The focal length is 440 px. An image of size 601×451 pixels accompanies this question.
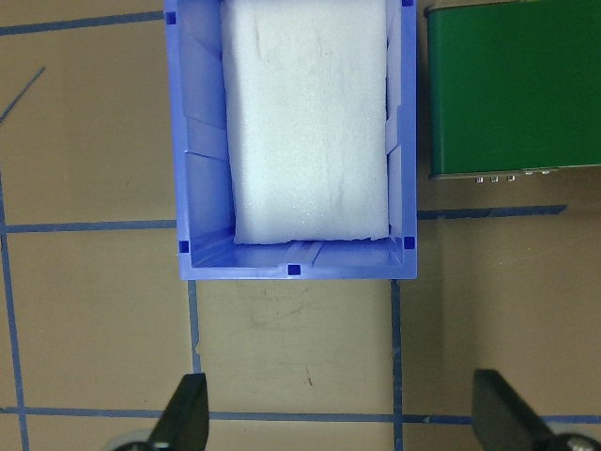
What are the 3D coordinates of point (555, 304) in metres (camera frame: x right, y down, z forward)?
(0.278, 0.085, 0.478)

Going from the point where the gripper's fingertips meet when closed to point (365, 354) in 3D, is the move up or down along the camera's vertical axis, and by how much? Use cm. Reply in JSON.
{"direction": "down", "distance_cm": 9.1}

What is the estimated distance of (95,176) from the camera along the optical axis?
52.1 cm

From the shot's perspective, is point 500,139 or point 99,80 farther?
point 99,80

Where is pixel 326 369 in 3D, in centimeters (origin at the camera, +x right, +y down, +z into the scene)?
(2.7, 16.8, 51.3)

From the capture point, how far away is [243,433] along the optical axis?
20.93 inches

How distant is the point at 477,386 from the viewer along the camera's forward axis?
14.0 centimetres

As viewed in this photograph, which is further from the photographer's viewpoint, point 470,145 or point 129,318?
point 129,318

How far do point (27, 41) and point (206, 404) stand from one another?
54.9 cm

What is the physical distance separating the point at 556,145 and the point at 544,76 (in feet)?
0.20

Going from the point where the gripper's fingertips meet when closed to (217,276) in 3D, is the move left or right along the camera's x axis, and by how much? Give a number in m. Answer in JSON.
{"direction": "left", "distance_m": 0.084}

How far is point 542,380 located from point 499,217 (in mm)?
191

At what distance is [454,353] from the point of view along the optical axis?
0.49 metres

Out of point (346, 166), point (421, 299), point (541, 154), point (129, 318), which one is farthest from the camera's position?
point (129, 318)

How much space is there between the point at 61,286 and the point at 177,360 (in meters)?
0.17

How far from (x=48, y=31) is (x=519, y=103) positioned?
0.52 m

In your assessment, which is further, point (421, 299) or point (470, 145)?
point (421, 299)

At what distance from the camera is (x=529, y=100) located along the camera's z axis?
394 millimetres

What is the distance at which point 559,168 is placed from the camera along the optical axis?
39.6 cm

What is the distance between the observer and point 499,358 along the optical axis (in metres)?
0.49

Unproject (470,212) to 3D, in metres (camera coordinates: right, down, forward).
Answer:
(0.184, -0.016, 0.479)

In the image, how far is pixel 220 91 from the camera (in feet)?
1.49

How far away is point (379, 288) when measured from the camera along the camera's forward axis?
1.631ft

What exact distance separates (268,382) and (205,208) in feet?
0.79

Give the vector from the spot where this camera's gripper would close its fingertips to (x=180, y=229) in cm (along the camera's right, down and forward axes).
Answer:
(-11.6, -5.5, 20.9)

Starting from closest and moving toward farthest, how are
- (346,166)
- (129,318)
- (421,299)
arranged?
(346,166) < (421,299) < (129,318)

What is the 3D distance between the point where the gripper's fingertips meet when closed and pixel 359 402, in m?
0.39
